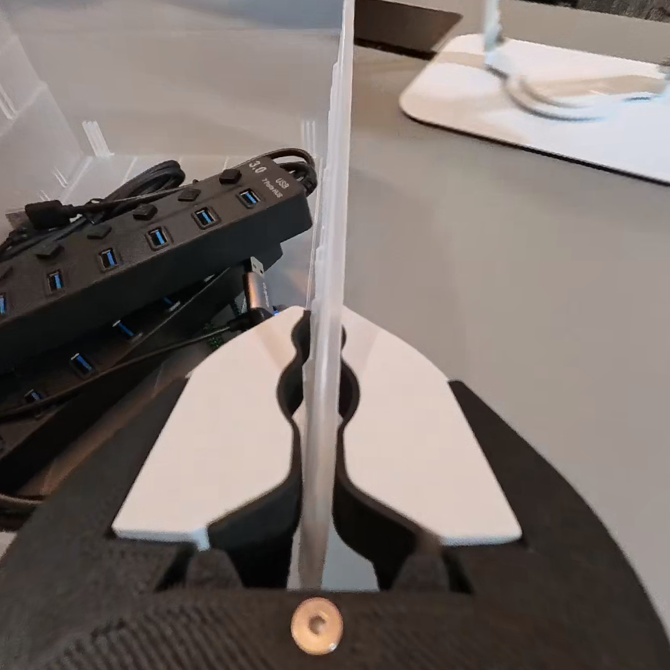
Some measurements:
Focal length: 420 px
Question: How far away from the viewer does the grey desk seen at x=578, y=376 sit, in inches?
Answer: 8.1 in

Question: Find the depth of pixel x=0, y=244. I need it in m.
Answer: 0.227 m

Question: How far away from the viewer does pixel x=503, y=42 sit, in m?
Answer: 0.361 m

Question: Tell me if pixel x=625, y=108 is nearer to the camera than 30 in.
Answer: Yes

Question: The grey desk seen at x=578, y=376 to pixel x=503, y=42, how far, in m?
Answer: 0.311 m

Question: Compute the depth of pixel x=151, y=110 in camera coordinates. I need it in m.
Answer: 0.279 m

